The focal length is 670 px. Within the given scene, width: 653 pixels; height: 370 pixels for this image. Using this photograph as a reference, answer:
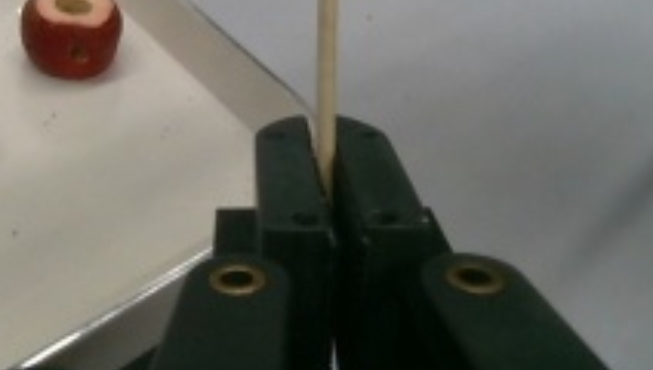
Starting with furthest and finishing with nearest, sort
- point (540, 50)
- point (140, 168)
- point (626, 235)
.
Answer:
point (540, 50) > point (626, 235) > point (140, 168)

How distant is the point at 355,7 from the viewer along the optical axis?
27.3 centimetres

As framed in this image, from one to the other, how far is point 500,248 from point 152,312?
0.105 m

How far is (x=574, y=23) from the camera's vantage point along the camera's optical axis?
1.018ft

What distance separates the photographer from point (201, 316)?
6.3cm

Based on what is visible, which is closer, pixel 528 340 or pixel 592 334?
pixel 528 340

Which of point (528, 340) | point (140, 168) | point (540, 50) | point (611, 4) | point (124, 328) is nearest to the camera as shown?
point (528, 340)

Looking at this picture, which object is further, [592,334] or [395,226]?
[592,334]

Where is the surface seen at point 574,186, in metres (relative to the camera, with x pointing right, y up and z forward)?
(0.081, 0.000, 0.233)

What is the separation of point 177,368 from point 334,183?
36 millimetres

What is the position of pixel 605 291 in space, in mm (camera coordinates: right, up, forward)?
(79, -30, 205)

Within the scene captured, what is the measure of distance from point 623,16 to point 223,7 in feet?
0.637

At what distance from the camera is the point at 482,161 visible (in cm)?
23.0

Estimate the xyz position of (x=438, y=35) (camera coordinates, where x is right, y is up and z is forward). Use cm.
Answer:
(4.5, 6.1, 27.4)

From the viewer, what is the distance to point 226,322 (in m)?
0.062

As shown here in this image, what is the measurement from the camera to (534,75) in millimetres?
272

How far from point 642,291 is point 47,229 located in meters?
0.169

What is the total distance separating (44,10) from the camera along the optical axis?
18.4cm

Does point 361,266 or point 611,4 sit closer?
point 361,266

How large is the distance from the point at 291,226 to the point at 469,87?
19.5 centimetres

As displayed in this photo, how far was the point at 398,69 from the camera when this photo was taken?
0.827 ft

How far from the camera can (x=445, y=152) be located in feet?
0.745
